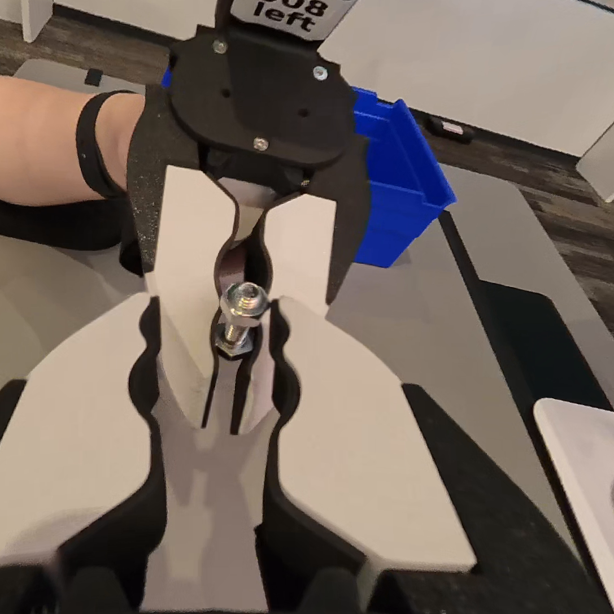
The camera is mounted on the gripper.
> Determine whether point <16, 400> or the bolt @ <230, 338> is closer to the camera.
It looks like point <16, 400> is nearer.
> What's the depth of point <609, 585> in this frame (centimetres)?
Looks like 36.6 cm.
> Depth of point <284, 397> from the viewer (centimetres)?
Point <284, 397> sits about 9.8 cm away.
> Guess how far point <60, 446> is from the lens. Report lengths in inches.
2.7 in, roughly.
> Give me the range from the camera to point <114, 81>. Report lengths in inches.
Somewhere near 24.3 in.
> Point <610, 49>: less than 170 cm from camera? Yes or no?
No.
